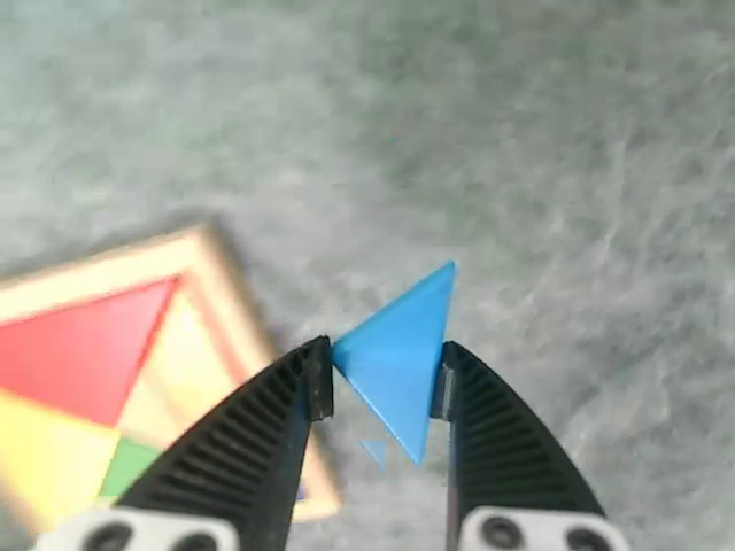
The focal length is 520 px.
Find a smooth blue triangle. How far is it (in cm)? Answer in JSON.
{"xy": [397, 344], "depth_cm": 12.0}
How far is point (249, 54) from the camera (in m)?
0.13
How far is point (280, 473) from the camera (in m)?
0.09
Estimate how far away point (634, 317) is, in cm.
16.2
